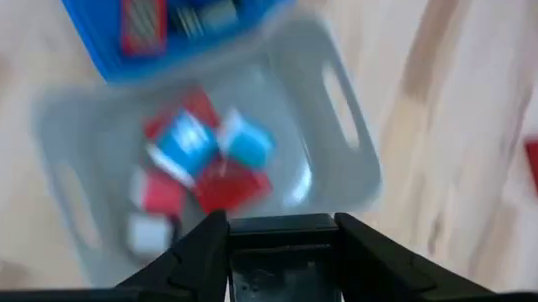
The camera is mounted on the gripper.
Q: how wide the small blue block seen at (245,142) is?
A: 3.8 centimetres
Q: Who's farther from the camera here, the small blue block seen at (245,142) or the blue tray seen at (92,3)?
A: the blue tray
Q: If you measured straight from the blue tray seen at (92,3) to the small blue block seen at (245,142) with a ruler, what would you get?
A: 18.2 centimetres
